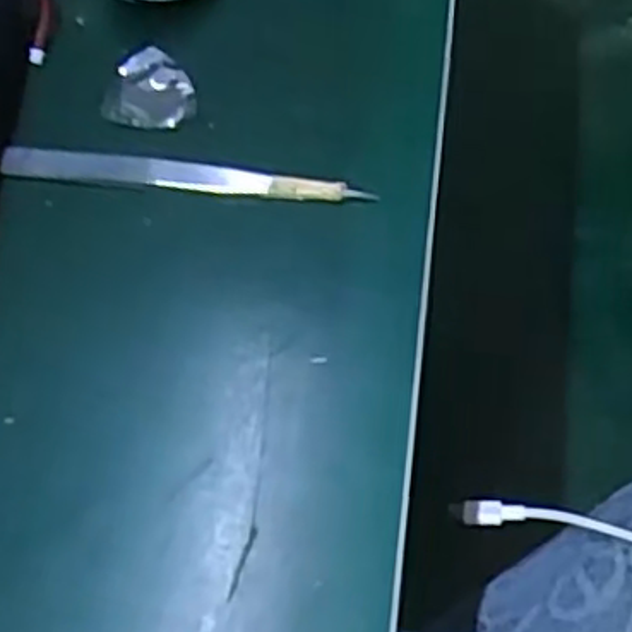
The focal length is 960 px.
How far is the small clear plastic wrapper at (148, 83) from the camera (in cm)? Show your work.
Edges: (102, 104), (196, 104)
Physical span ≈ 3.3 cm
Span in the image = 196 - 102 = 94 px
Distance from the camera = focal length * physical span / span in the image = 960 * 3.3 / 94 = 33.7 cm
